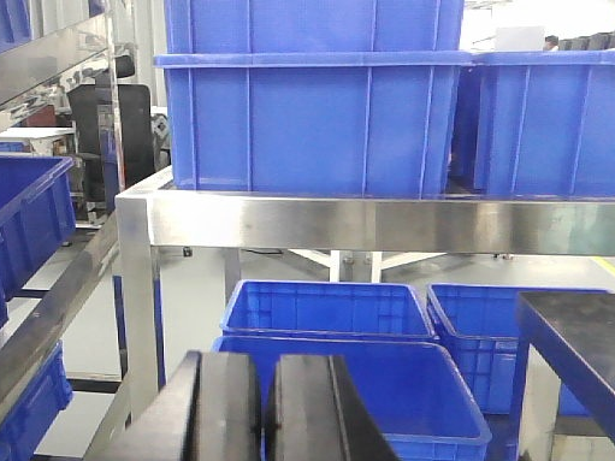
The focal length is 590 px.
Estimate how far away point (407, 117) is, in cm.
66.2
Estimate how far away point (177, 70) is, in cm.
67.2
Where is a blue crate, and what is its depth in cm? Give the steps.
Location: (319, 125)
Endpoints: (171, 125), (451, 125)
Size in the image = 451 - 171 = 280 px
True size: about 31.6 cm
Distance = focal length * true size / size in the image = 590 * 31.6 / 280 = 66.6 cm
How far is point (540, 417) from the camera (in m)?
0.65
